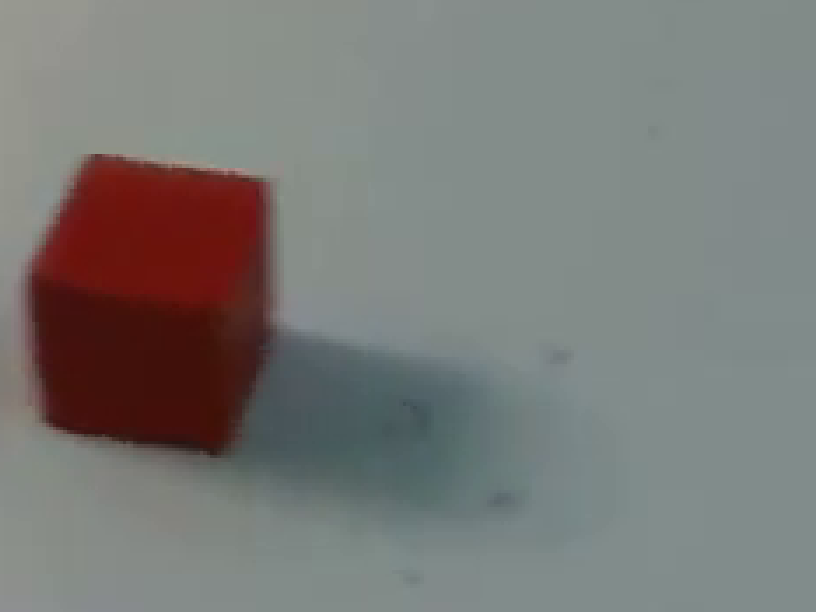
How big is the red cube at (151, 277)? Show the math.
Actual size ~ 7.0 cm
Endpoints: (130, 443), (166, 166)
Size in the image = sqrt((166 - 130)**2 + (443 - 166)**2) = 279 px
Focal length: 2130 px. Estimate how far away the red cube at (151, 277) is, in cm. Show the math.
Depth = focal length * actual size / size in the image = 2130 * 7.0 / 279 = 53.4 cm
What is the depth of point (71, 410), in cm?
53.8
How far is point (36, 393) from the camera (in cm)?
54.7
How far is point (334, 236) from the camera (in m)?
0.60
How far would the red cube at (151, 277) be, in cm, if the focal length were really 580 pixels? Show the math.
Depth = focal length * actual size / size in the image = 580 * 7.0 / 279 = 14.6 cm
